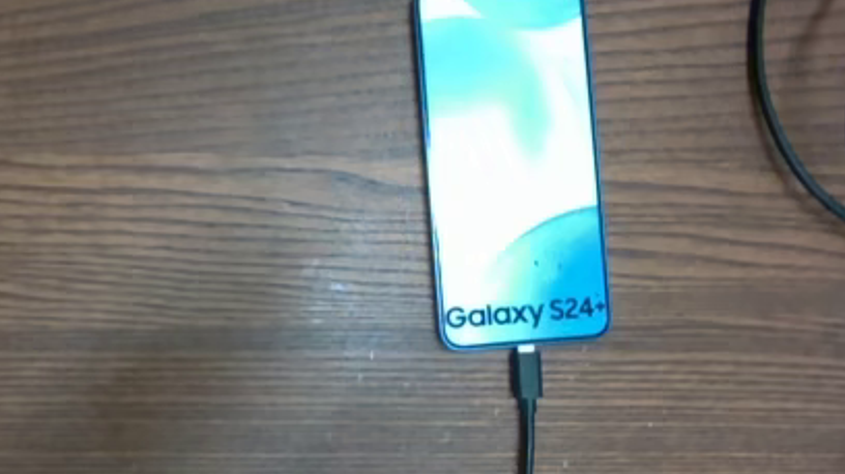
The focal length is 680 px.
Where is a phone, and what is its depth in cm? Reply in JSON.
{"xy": [500, 30], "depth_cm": 29.0}
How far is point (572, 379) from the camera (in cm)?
29.7
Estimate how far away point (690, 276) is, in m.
0.303
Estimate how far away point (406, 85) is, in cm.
29.4
